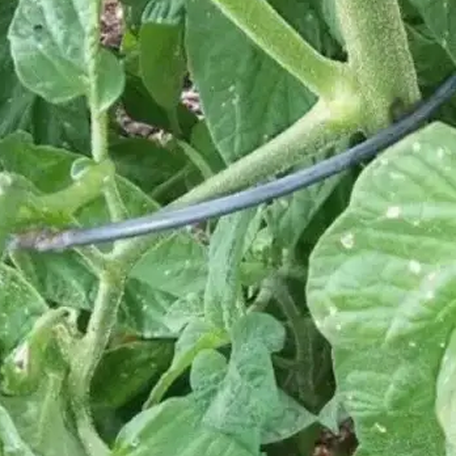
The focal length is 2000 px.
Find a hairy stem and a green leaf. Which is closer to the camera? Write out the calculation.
Hairy stem: pixel (262, 163), depth ≈ 43.8 cm
Green leaf: pixel (422, 299), depth ≈ 36.1 cm
Depths: 36.1 < 43.8
Closer to the camera: green leaf
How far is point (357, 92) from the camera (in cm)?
43.9
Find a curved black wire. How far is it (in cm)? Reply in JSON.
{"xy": [247, 194], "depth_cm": 42.8}
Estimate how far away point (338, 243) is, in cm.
36.1
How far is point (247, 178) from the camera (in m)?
0.440
